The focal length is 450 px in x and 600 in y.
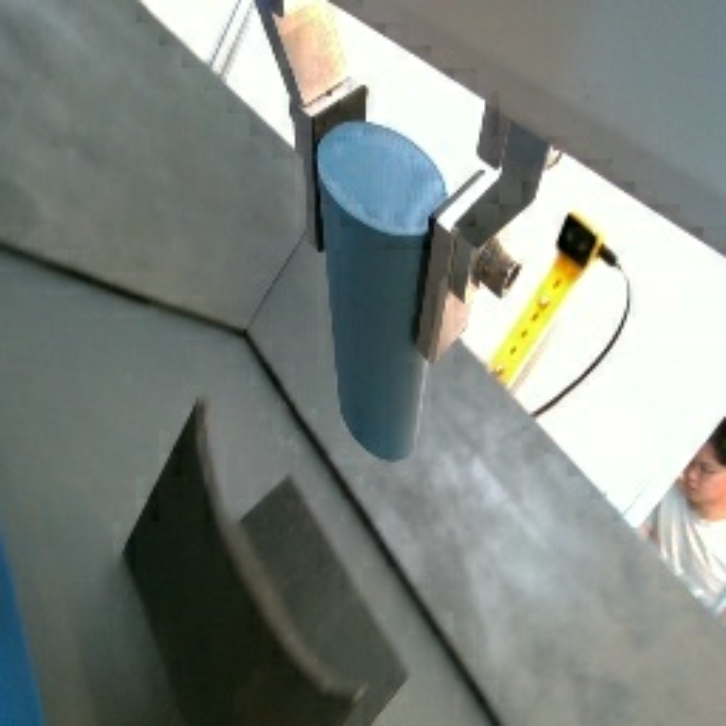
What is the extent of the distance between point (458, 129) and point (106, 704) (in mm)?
675

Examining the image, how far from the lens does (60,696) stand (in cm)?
16.5

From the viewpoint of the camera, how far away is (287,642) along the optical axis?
0.551 ft

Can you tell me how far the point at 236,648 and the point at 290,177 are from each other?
0.484 metres

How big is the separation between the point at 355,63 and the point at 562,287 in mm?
486

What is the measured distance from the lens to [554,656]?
355 mm

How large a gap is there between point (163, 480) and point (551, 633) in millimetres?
321

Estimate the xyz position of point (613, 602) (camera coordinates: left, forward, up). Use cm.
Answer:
(-22.4, 37.9, -15.3)

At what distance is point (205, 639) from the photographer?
189 mm

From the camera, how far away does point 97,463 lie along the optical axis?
249 mm

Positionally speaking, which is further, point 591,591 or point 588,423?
point 588,423

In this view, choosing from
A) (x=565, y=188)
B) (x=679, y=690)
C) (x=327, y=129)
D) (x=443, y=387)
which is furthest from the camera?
(x=565, y=188)

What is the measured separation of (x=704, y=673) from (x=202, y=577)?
0.402 meters

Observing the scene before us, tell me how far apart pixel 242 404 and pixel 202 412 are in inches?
8.04

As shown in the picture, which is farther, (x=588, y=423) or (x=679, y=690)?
(x=588, y=423)

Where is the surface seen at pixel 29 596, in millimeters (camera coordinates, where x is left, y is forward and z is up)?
(133, 180, -71)

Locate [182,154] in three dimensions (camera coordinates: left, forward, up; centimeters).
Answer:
(17.0, 43.8, 15.8)

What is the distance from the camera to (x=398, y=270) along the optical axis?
0.120m

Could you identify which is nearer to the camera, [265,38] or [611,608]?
[611,608]

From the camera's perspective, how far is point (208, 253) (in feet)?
1.522

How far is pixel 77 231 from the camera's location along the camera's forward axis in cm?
35.3

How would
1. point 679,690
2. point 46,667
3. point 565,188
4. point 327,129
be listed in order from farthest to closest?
point 565,188 → point 679,690 → point 46,667 → point 327,129

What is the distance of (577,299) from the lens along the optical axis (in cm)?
55.7
